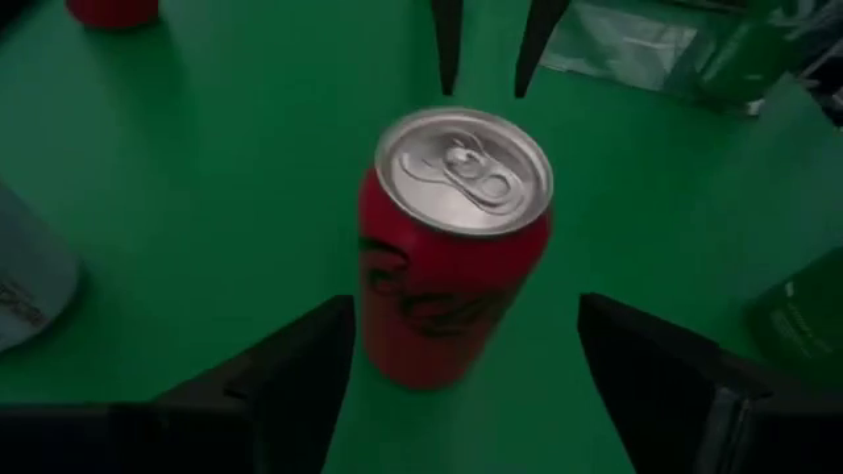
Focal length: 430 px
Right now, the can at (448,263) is 0.02 meters from the gripper tips.
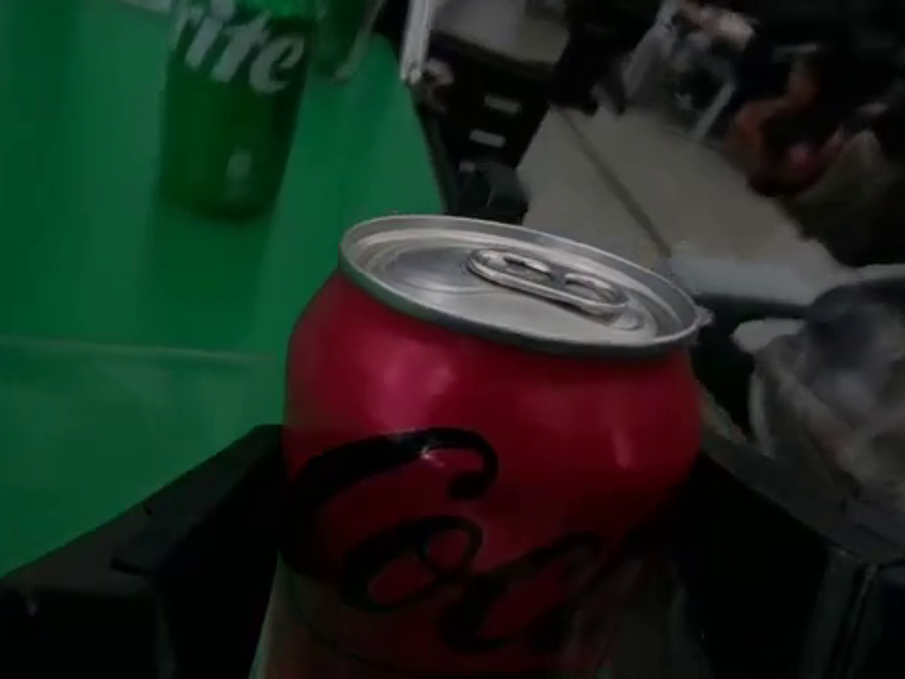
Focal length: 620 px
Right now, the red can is 0.03 meters from the gripper tips.
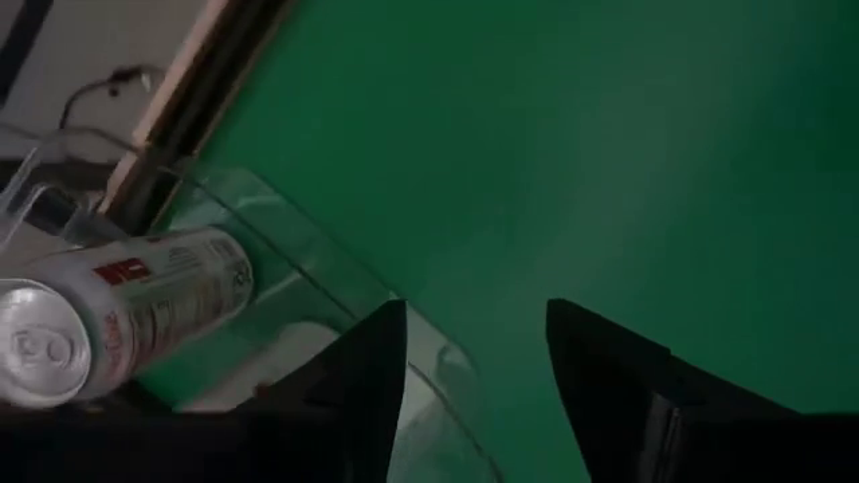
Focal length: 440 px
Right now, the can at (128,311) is 0.16 meters from the gripper tips.
